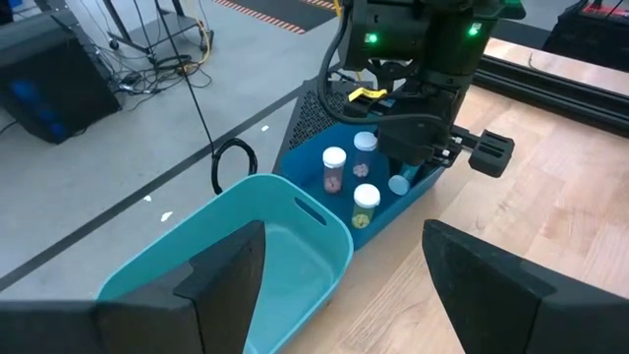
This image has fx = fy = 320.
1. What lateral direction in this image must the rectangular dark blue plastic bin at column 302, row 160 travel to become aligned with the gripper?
Right
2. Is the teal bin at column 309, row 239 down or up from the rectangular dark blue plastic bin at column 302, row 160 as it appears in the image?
Down
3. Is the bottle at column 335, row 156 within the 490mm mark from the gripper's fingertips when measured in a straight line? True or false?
True
